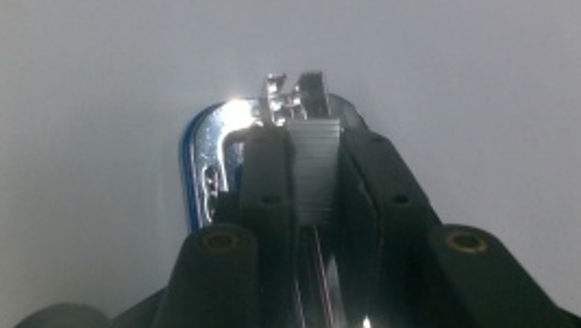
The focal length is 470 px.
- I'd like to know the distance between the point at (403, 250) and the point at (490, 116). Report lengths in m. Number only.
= 0.112
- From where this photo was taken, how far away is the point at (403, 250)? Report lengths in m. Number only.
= 0.074
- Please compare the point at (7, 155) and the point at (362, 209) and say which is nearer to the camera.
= point at (362, 209)
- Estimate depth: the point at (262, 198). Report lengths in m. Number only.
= 0.075
